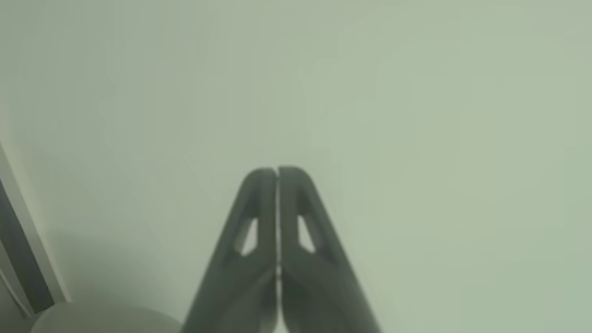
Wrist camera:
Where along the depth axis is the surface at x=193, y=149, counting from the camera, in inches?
Around 30.0 in.
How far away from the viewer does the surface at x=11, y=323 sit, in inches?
Around 35.0 in.
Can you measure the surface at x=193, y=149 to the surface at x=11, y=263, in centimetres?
Around 40.8 cm.
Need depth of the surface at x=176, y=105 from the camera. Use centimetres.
Around 72.5 cm.
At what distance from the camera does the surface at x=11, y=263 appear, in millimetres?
Around 897 mm.
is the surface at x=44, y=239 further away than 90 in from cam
No.
